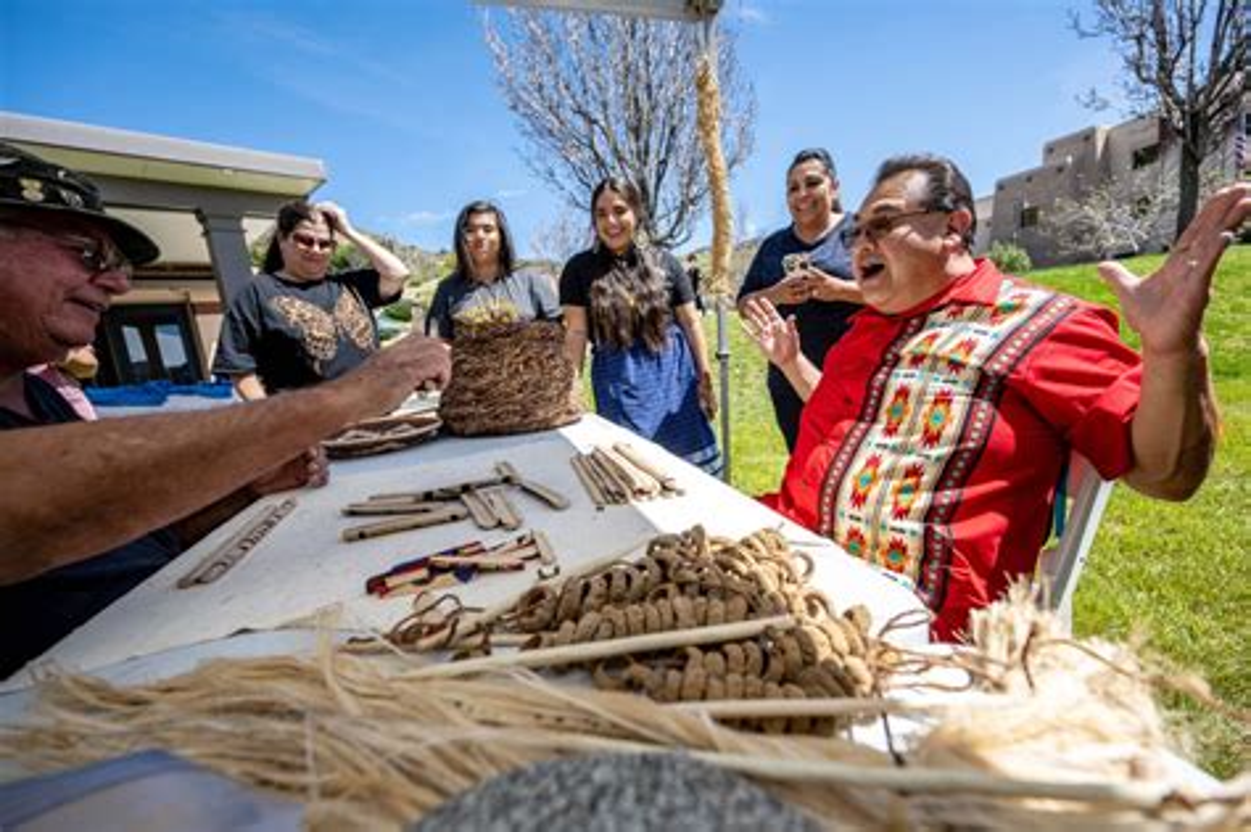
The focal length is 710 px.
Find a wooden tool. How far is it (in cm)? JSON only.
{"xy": [405, 524], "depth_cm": 96.7}
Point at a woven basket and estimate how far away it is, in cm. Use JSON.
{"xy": [510, 381], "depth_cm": 149.0}
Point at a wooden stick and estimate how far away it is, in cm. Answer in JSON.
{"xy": [605, 648], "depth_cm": 57.5}
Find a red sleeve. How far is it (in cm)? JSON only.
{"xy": [1088, 386], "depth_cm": 97.2}
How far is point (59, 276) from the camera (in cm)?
91.6
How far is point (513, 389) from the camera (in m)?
1.494
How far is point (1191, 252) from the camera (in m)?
0.870
